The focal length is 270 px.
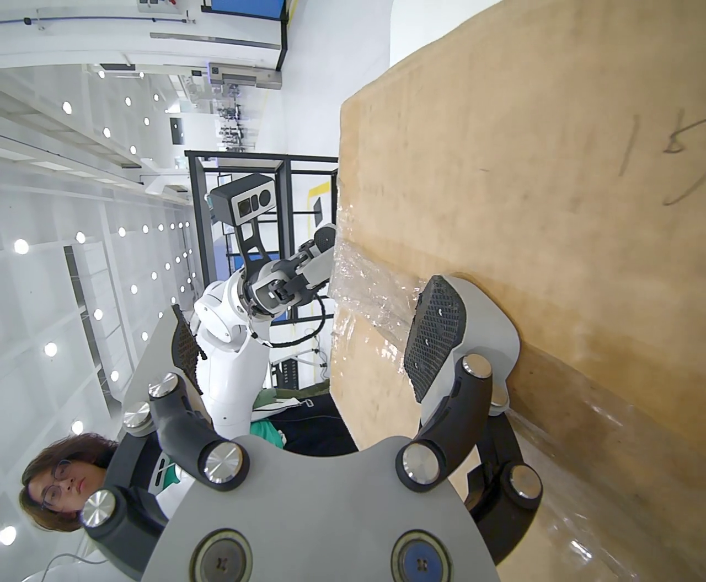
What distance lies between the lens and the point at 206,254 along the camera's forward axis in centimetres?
102.5

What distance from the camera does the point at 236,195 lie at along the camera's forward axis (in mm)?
250

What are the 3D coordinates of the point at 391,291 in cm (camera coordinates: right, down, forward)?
(3.0, 0.3, 13.7)

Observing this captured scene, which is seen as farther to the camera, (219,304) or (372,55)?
(372,55)

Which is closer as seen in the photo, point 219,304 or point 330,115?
point 219,304

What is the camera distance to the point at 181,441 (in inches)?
2.56

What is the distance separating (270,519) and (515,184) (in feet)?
0.333

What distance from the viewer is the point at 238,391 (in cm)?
41.3

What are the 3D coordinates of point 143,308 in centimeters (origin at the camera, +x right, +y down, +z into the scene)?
(-348.8, 40.0, 494.3)

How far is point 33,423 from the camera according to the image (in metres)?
2.699

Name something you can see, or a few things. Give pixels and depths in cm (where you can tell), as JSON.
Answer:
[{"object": "box", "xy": [523, 137]}, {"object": "tape", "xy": [370, 286], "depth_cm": 15.5}]

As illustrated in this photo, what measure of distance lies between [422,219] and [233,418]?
448mm

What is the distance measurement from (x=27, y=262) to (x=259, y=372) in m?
4.066

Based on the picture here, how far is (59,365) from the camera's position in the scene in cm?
314.4

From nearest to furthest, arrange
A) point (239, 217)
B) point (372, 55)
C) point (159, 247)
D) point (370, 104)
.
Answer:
point (370, 104) → point (239, 217) → point (372, 55) → point (159, 247)

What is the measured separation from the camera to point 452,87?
0.279 feet

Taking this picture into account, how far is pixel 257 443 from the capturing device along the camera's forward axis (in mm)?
63

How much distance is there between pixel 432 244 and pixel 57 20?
4648 millimetres
